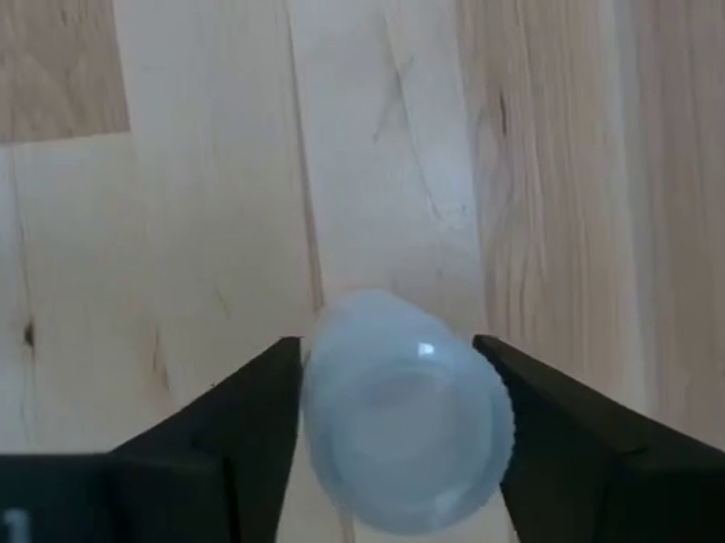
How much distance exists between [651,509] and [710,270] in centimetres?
11.5

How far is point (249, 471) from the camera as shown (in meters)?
0.067

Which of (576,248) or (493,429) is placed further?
(576,248)

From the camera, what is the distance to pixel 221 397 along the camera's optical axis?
7.4 cm

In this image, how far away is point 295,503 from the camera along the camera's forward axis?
134 millimetres

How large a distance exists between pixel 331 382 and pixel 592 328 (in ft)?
0.307

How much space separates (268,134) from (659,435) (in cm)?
10.6

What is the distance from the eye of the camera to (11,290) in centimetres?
12.3

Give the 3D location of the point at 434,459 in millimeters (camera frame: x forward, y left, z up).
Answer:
(74, -11, -28)

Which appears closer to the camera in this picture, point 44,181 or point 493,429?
point 493,429

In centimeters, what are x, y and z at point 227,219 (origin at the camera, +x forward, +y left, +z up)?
(12.8, 3.6, 1.4)

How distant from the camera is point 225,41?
0.414 feet

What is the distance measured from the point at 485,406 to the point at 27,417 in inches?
4.73

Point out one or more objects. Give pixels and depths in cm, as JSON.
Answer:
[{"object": "translucent bottle", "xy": [364, 362], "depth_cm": 7.6}]

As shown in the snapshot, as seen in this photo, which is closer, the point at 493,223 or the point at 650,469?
the point at 650,469

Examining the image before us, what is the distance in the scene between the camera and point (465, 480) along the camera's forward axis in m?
0.075

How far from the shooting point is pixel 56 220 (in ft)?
0.406

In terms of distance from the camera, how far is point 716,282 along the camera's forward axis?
14.3 centimetres
